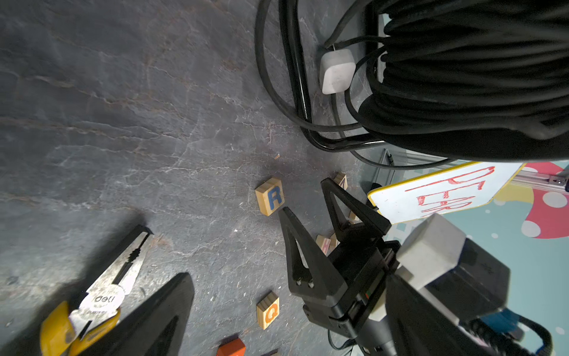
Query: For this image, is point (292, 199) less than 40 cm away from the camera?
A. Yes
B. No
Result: A. Yes
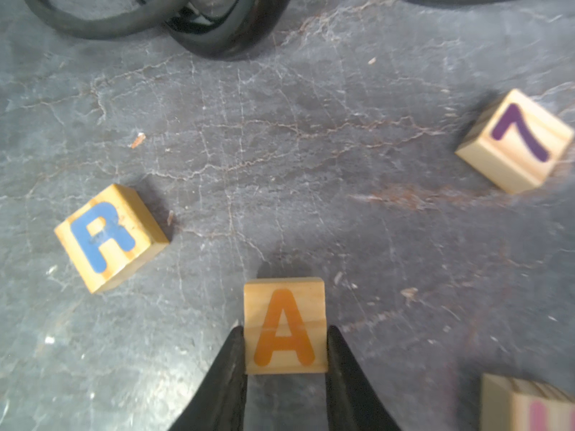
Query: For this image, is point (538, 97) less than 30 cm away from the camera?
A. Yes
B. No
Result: A. Yes
